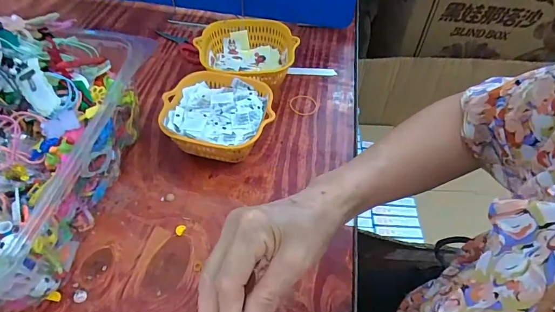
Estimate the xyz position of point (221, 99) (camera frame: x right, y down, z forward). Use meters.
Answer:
(-0.080, -0.080, 0.512)

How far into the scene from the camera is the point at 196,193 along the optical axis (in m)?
0.468

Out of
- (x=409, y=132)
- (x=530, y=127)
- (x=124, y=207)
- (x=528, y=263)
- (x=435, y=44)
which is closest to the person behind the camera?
(x=528, y=263)

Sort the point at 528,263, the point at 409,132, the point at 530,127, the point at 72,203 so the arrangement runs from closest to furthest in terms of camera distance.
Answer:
the point at 528,263 → the point at 530,127 → the point at 409,132 → the point at 72,203

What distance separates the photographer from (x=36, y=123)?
371mm

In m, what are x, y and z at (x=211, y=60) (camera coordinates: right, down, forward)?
(-0.108, -0.158, 0.598)

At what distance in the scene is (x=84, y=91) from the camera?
1.342 ft

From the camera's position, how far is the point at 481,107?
325mm

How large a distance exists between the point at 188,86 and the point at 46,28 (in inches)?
7.31

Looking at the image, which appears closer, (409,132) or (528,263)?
(528,263)

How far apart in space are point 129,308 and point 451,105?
0.386 metres

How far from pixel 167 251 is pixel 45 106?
0.200 metres

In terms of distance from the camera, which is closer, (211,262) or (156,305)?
(211,262)

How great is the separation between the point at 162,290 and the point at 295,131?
284mm

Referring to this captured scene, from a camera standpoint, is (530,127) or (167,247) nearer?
(530,127)

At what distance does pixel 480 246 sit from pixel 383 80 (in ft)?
1.926

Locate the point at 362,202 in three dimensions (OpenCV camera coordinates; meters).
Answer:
(0.073, 0.040, 0.310)

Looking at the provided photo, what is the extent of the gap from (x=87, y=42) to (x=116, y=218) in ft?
0.741

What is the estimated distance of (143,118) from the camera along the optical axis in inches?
21.53

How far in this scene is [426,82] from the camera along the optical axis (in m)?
0.889

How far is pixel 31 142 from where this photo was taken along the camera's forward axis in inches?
14.69

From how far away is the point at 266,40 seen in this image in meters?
0.642

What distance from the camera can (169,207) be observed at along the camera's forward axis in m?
0.453
